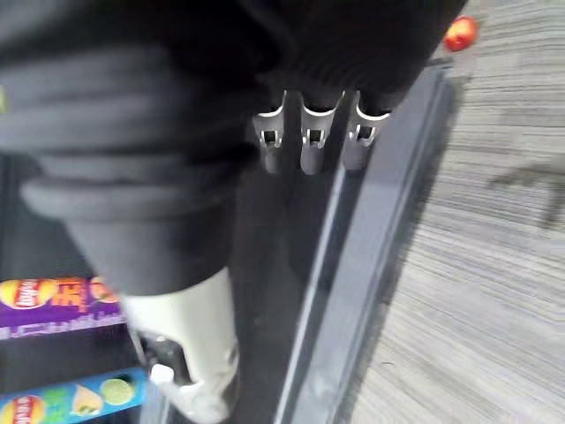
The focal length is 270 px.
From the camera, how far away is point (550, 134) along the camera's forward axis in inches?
18.56

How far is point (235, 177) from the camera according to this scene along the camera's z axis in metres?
0.063

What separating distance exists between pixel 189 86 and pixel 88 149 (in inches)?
0.89

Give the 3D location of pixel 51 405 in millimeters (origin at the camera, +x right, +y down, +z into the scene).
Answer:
(-268, 220, 315)

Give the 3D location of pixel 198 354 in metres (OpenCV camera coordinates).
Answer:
(-0.023, 0.040, 0.080)

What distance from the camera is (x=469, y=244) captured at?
54.3 centimetres

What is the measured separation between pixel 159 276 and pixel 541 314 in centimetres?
64.4

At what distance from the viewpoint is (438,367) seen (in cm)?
55.2

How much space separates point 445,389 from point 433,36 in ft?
2.233

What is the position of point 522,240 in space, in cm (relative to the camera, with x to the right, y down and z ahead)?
(45.4, 3.3, 48.7)

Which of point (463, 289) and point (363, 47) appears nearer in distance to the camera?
point (363, 47)

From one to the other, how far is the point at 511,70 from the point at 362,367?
2.321ft

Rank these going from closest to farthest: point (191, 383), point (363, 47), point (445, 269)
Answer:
point (363, 47) → point (191, 383) → point (445, 269)

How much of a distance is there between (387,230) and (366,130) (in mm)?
515

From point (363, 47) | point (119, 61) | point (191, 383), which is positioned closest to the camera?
point (119, 61)

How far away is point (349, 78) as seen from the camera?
0.074 meters

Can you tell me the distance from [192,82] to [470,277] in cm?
65.0

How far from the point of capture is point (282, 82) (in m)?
0.070

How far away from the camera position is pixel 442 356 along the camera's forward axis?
0.548 meters

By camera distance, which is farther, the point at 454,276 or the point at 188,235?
the point at 454,276

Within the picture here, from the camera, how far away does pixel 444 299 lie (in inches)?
22.05

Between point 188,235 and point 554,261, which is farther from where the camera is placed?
point 554,261

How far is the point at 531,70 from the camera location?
497mm
